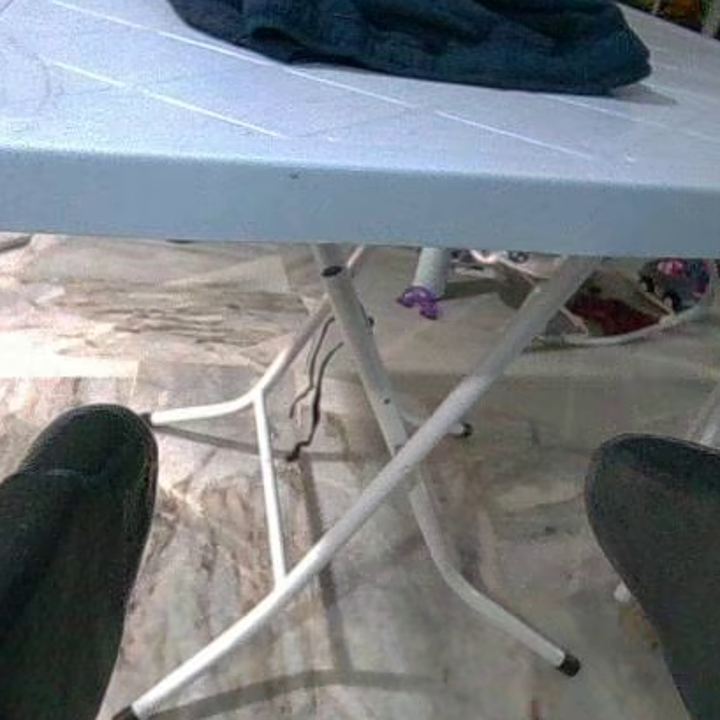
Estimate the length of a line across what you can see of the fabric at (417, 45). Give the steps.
Physical span: about 28.2 cm
Opposite edges: (245, 45), (643, 45)
Span in the image = 643 - 245 = 398 px
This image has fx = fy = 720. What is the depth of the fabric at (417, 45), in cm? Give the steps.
Depth = focal length * physical span / span in the image = 720 * 28.2 / 398 = 51.0 cm
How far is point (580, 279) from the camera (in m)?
0.628
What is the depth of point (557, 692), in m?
0.971
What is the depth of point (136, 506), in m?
0.091
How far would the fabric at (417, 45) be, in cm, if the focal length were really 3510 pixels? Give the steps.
Depth = focal length * physical span / span in the image = 3510 * 28.2 / 398 = 248.7 cm
